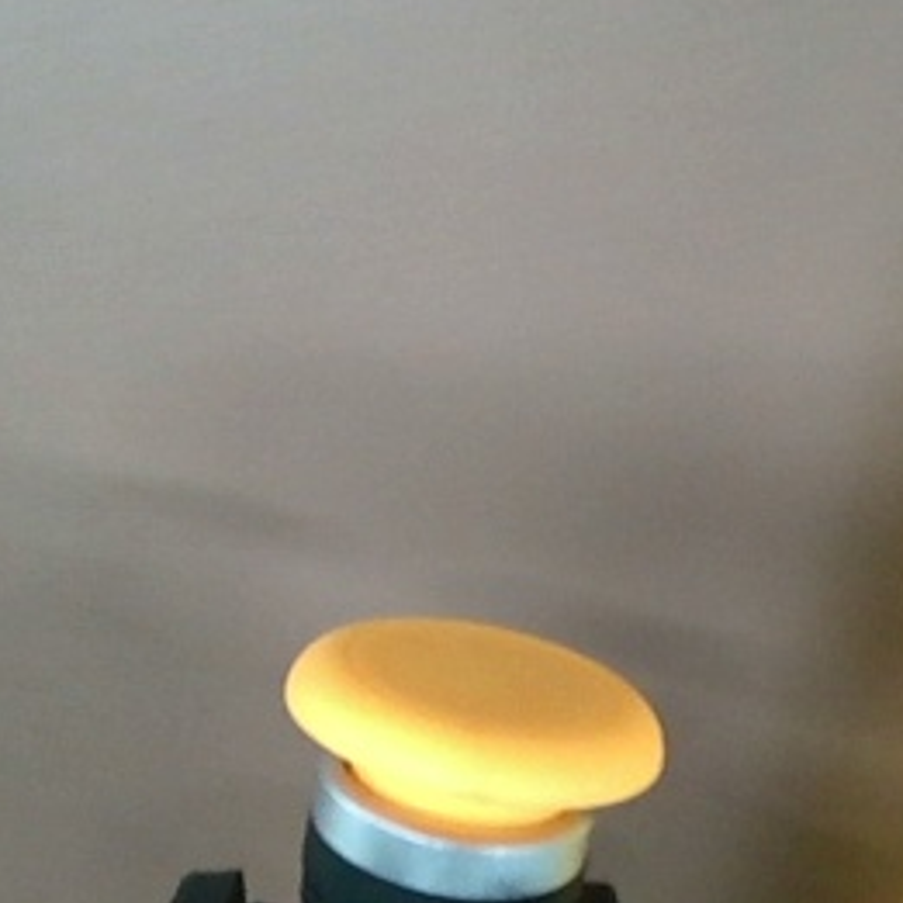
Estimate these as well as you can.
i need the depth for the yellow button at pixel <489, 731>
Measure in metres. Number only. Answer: 0.131
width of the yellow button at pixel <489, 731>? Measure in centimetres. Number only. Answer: 3.7
